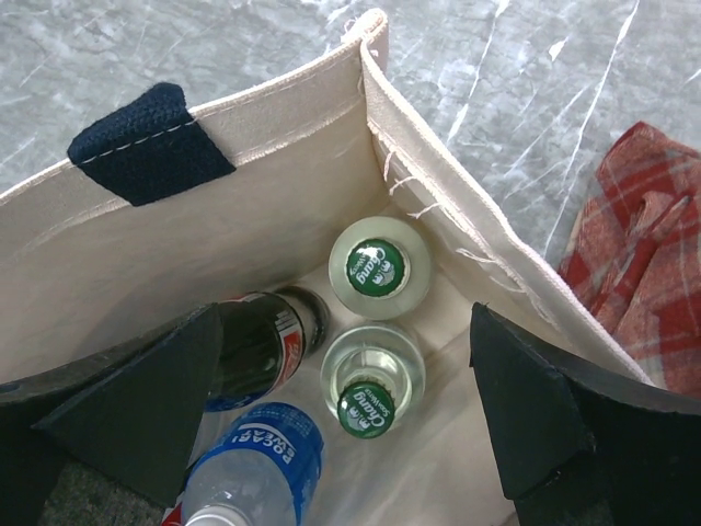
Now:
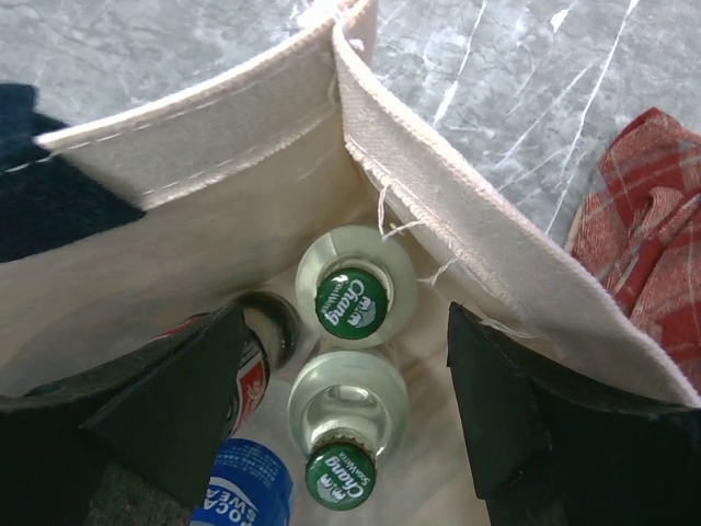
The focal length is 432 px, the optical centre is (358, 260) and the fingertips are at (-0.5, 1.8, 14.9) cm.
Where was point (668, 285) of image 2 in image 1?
[663, 279]
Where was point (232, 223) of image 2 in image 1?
[285, 193]
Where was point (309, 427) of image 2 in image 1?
[340, 379]
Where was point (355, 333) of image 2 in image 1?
[378, 291]
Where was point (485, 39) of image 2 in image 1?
[492, 68]
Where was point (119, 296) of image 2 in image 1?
[191, 266]
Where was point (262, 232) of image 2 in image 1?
[304, 209]
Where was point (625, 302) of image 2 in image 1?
[624, 295]
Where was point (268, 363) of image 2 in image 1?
[305, 337]
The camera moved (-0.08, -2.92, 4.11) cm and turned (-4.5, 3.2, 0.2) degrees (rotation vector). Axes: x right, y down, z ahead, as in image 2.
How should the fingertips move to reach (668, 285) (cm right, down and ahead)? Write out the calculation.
Match in image 1: (663, 279)
Lens distortion: small
Corrected for the turn = (663, 279) rotated by (4.5, -3.2, -0.2) degrees = (628, 244)
Parallax in y = 244 - 285 = -41 px
Pixels from centre = 244 - 260 = -16 px
Depth = (focal length × move down - pixels from centre × move ahead) / parallax = (432 × (-2.92) - (-16) × 4.11) / (-41) = (-1261.44 - (-65.76)) / (-41) = -1195.68 / (-41) = 29.2 cm
Right of the camera ≈ 21.2 cm
Down from the camera ≈ 1.7 cm
From the fingertips = (right, down, depth) - fingertips = (21.2, 1.7, 29.2) - (-0.5, 1.8, 14.9) = (21.7, -0.1, 14.3) cm
If I closed now, would that point be between the fingertips? no
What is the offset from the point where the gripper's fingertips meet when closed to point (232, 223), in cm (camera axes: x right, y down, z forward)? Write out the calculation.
Match in image 1: (285, 193)
Lens distortion: small
Corrected for the turn = (285, 193) rotated by (4.5, -3.2, -0.2) degrees = (258, 157)
Parallax in y = 157 - 223 = -66 px
Pixels from centre = 157 - 260 = -103 px
Depth = (focal length × move down - pixels from centre × move ahead) / parallax = (432 × (-2.92) - (-103) × 4.11) / (-66) = (-1261.44 - (-423.33)) / (-66) = -838.11 / (-66) = 12.7 cm
Right of the camera = (x - centre x) × depth / focal length = (232 - 358) × 12.7 / 432 = -3.7 cm
Down from the camera = (y - centre y) × depth / focal length = (223 - 260) × 12.7 / 432 = -1.1 cm
From the fingertips = (right, down, depth) - fingertips = (-3.7, -1.1, 12.7) - (-0.5, 1.8, 14.9) = (-3.2, -2.9, -2.2) cm
If I closed now, would that point be between the fingertips? no
